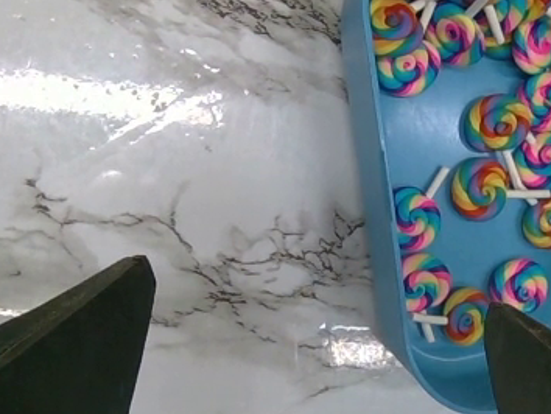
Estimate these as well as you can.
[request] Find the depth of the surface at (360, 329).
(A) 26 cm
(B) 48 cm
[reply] A
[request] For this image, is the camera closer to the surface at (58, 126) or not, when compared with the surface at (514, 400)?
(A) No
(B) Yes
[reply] A
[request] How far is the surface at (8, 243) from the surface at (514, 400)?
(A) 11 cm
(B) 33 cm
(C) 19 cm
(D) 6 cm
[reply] C
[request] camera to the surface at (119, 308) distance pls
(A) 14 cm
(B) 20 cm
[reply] A
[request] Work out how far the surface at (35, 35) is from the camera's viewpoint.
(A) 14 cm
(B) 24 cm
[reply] B
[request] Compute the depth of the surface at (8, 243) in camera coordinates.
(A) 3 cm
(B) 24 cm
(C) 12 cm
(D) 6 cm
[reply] B
